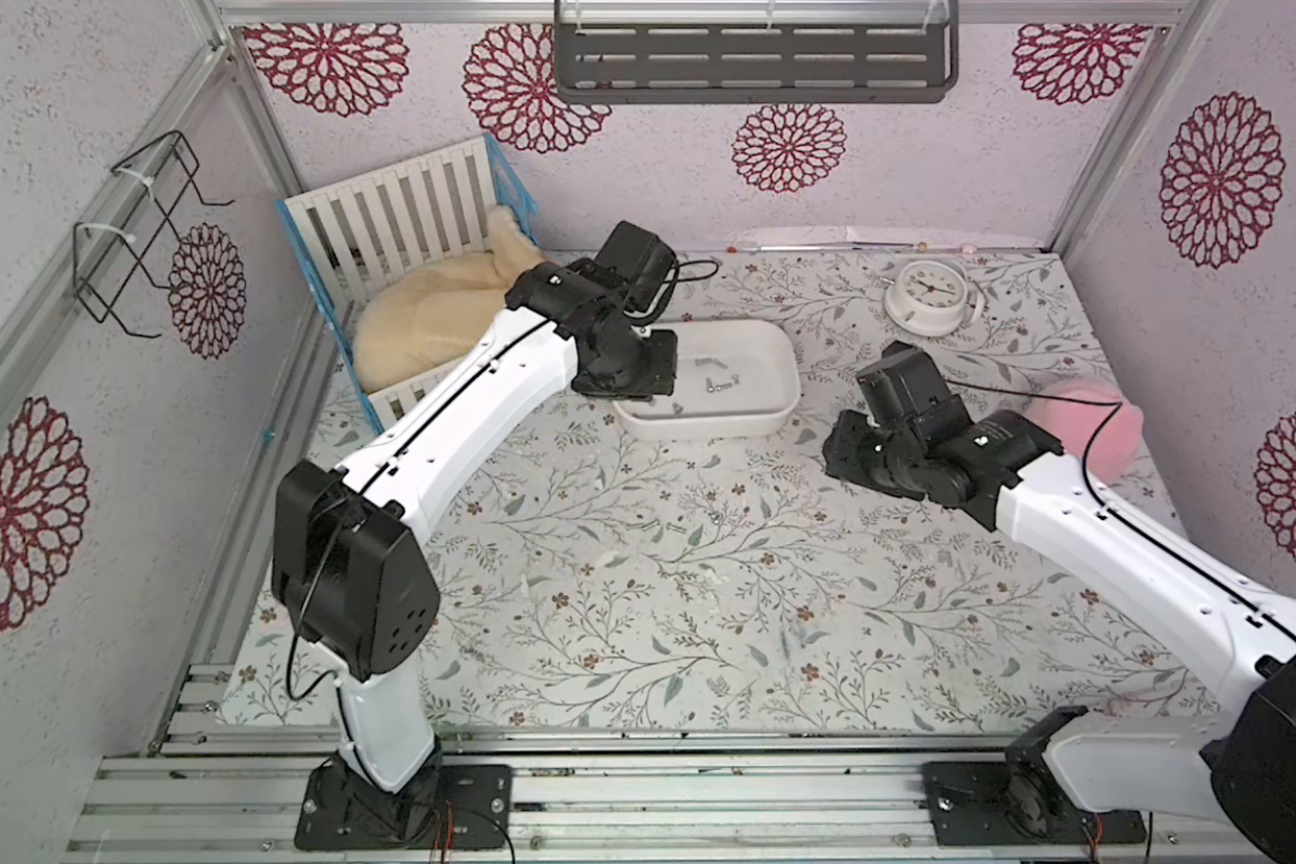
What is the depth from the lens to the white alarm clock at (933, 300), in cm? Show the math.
Real size ≈ 13.6 cm
Edge pixels: (891, 279), (975, 321)
Size in pixels = sqrt((975 - 891)^2 + (321 - 279)^2) = 94 px
Focal length ≈ 780 px
Depth = focal length * real size / size in pixels = 780 * 13.6 / 94 = 112.9 cm
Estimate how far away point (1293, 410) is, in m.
0.83
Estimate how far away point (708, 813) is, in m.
0.76
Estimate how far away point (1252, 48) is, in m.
0.88
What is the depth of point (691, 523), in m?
0.95
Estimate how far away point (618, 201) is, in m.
1.21
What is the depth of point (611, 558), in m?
0.92
